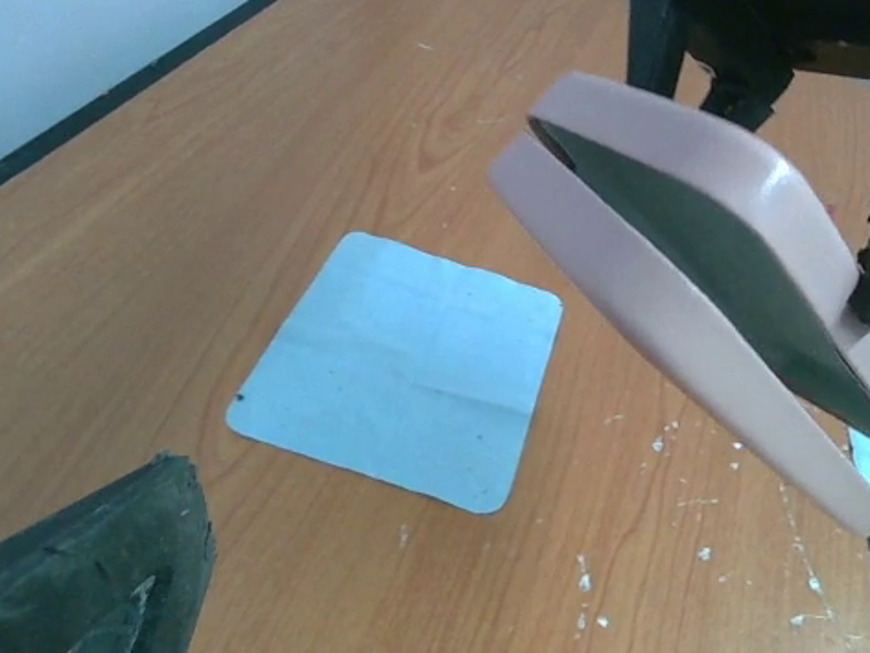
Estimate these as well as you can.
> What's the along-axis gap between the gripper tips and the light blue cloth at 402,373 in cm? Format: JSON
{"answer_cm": 22.8}
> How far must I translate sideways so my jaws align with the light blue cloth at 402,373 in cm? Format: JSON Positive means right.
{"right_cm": -7.2}
